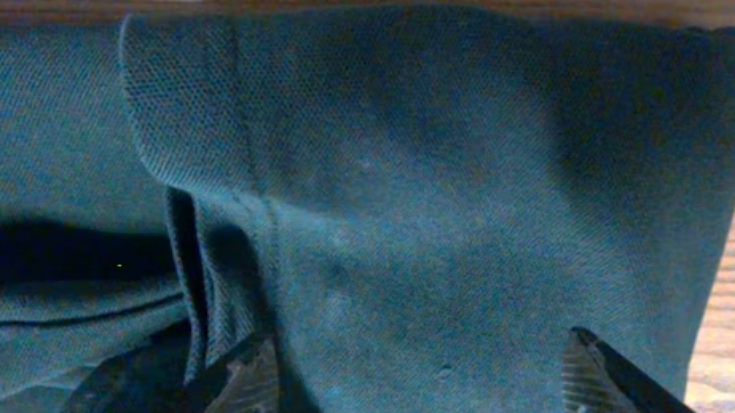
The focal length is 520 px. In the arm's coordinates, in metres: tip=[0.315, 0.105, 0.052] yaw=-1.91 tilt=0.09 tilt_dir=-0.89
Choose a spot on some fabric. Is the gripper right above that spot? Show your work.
Fabric: at (450, 171)
Going straight down, the gripper lands at: (408, 265)
Offset right in the picture ≈ 0.009 m
Offset up in the picture ≈ 0.028 m
Picture right, in the arm's axes = (cos(yaw), sin(yaw)) = (cos(-1.91), sin(-1.91)) = (-0.333, -0.943)
Picture up, in the arm's axes = (-sin(yaw), cos(yaw)) = (0.943, -0.333)
Move = offset right × picture right + offset up × picture up = 0.009 × (-0.333, -0.943) + 0.028 × (0.943, -0.333) = (0.023, -0.018) m
Target = tip + move = (0.315, 0.105) + (0.023, -0.018) = (0.338, 0.087) m
Length of the move = √(0.023² + (-0.018)²) = 0.029 m
Lined up (within 0.02 m)? 0.029 ≥ 0.02, so no
